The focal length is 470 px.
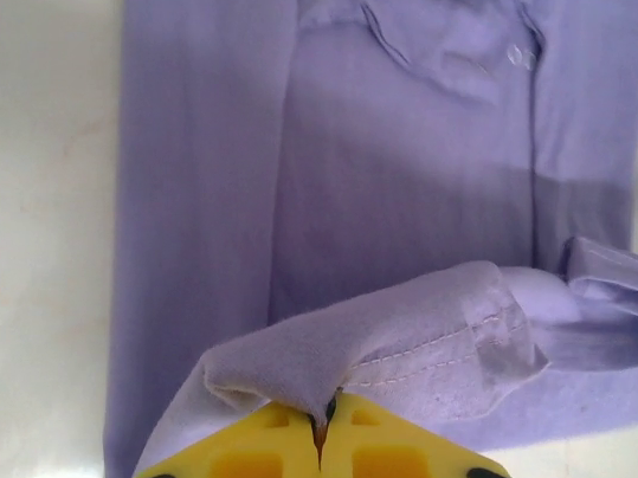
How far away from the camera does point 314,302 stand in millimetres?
216

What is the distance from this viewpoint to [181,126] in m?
0.185

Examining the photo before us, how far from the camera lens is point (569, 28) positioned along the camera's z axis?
0.278m

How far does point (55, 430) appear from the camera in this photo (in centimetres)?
17.3

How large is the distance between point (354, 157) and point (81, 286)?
12.9 cm

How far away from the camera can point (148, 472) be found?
6.4cm

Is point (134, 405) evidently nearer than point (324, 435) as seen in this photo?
No

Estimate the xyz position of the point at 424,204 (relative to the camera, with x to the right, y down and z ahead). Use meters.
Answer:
(0.054, -0.018, 0.239)

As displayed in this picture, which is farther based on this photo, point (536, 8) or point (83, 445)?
point (536, 8)

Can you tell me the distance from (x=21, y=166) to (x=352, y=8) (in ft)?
0.507

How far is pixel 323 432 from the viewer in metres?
0.075

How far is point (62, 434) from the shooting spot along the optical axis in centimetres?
17.4

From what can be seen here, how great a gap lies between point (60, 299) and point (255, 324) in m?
0.076

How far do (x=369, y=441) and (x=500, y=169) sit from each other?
0.223 meters

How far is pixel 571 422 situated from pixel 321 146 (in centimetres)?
21.9

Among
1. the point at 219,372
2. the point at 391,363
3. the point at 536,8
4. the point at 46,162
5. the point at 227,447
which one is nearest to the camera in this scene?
the point at 227,447

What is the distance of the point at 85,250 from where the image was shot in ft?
0.570

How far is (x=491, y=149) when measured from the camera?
0.257 m

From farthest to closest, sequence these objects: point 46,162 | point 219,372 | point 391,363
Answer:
point 46,162 > point 391,363 > point 219,372

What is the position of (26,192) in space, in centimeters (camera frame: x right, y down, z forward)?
(-10.5, -1.7, 16.5)

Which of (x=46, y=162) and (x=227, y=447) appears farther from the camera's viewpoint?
(x=46, y=162)

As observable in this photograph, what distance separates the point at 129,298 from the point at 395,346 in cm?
11.2

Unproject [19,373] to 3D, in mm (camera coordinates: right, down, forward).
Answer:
(-110, 49, 167)
